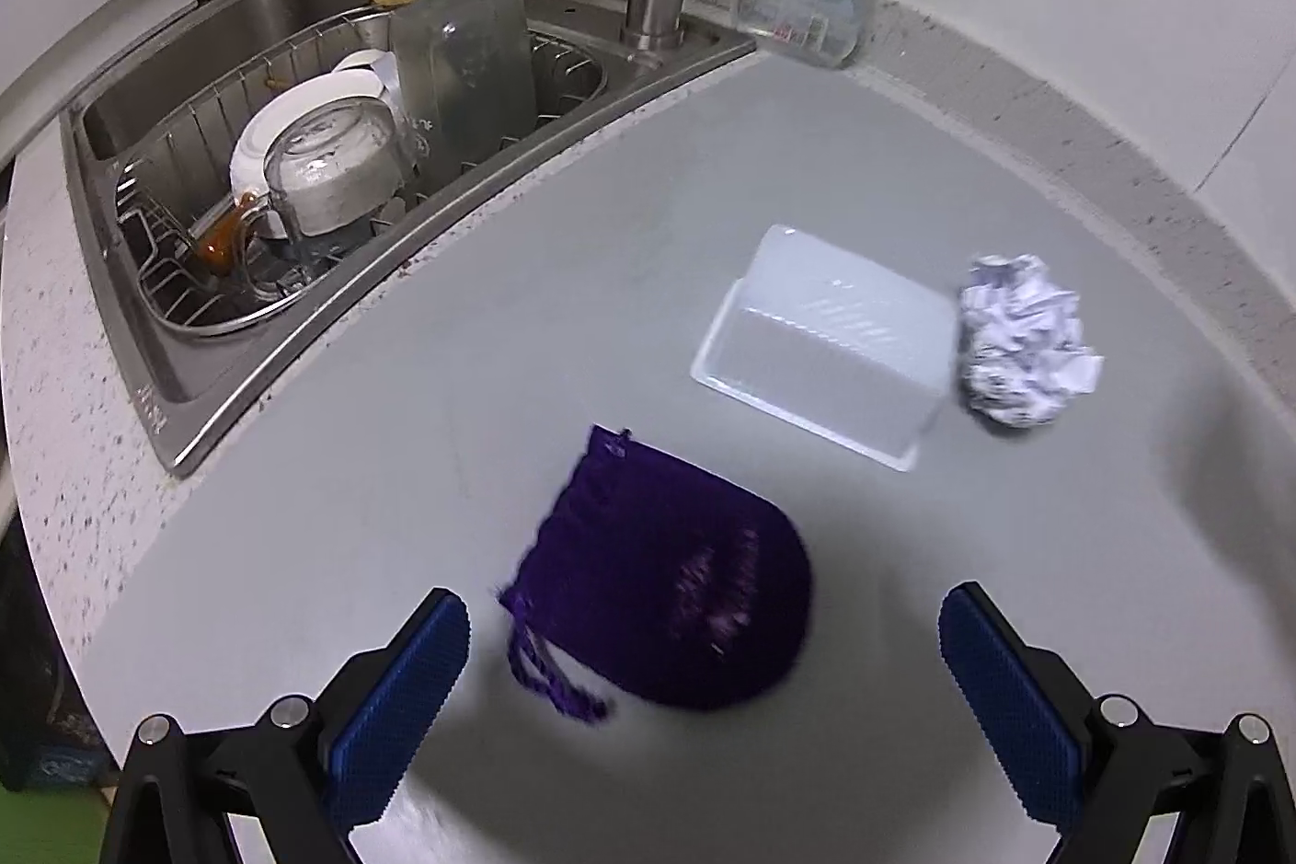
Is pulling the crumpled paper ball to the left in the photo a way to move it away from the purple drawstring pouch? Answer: no
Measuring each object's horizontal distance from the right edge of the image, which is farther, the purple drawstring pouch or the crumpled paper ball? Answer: the purple drawstring pouch
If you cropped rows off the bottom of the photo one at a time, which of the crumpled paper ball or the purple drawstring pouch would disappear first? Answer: the purple drawstring pouch
